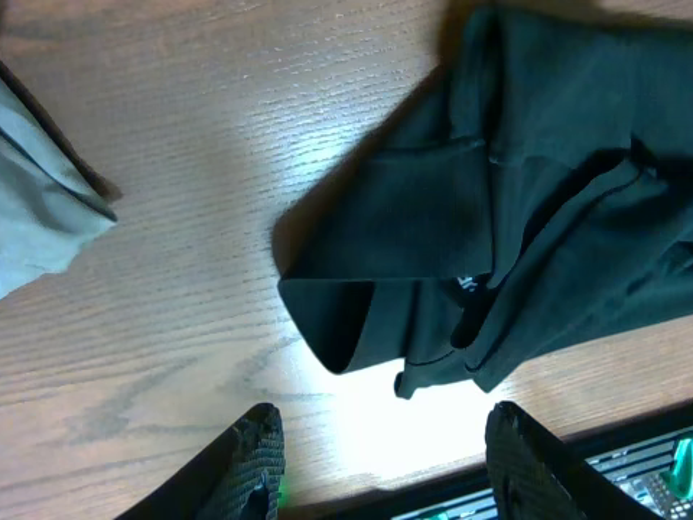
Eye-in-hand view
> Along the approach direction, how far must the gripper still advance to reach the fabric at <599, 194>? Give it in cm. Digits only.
17
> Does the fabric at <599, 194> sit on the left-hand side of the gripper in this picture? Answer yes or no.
no
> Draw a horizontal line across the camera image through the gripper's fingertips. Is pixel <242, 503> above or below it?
below
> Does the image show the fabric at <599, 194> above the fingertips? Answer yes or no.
yes
